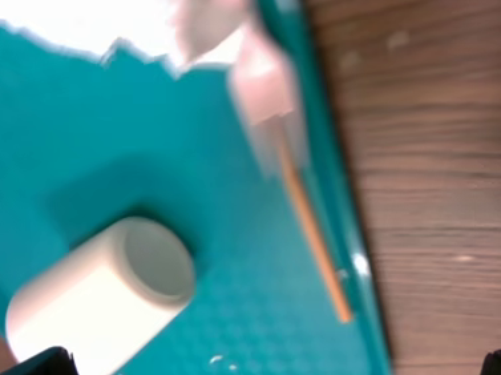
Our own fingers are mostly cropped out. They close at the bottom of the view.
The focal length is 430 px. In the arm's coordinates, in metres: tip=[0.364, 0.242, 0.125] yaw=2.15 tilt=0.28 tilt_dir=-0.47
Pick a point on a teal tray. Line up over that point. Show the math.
Teal tray: pixel (25, 142)
Going straight down, the gripper lands at: (346, 144)
Gap right in the picture ≈ -0.182 m
Gap up in the picture ≈ -0.019 m
Picture right, in the arm's axes = (cos(yaw), sin(yaw)) = (cos(2.15), sin(2.15)) = (-0.547, 0.837)
Picture up, in the arm's axes = (-sin(yaw), cos(yaw)) = (-0.837, -0.547)
Move = gap right × picture right + gap up × picture up = -0.182 × (-0.547, 0.837) + (-0.019) × (-0.837, -0.547) = (0.115, -0.142) m
Goal = tip + move = (0.364, 0.242) + (0.115, -0.142) = (0.479, 0.100) m
Length of the move = √(0.115² + (-0.142)²) = 0.183 m
Lined up before the move (within 0.02 m)? 0.183 ≥ 0.02, so no
